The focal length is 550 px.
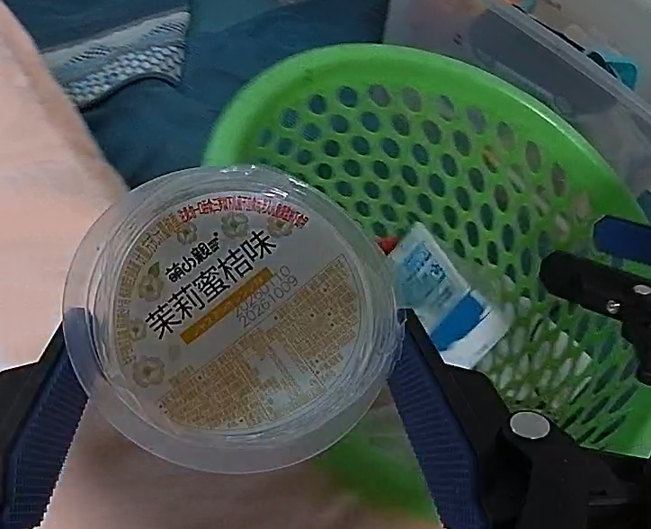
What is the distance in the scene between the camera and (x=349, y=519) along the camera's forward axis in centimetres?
17.9

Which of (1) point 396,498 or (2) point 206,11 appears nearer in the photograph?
(1) point 396,498

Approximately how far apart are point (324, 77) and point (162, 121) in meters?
0.42

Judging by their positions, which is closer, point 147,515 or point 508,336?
point 147,515

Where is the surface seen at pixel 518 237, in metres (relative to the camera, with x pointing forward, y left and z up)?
(0.383, -0.139, 0.016)

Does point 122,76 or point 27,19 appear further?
point 27,19

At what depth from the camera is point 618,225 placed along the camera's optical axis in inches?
9.80

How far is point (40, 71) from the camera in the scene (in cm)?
27.4

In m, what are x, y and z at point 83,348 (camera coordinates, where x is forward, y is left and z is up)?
(0.102, 0.047, -0.018)

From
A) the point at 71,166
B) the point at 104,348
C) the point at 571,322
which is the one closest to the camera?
the point at 104,348

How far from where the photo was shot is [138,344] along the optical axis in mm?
112

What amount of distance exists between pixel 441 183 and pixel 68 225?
265 mm

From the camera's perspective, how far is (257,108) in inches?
9.91

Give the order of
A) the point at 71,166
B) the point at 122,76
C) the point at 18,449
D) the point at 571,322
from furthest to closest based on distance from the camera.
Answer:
the point at 122,76 → the point at 571,322 → the point at 71,166 → the point at 18,449

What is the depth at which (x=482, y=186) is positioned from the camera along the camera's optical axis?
382 mm

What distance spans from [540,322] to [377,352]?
0.30 meters

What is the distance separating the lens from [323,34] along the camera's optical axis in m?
0.83

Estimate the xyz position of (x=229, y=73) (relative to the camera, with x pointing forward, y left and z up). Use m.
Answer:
(0.728, 0.130, 0.264)

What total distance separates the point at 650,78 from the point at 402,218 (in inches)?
23.14

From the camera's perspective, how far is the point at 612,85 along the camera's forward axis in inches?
19.19

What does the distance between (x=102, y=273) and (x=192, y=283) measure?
0.064ft

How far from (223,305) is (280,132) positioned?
18.9 cm

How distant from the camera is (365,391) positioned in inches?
4.19
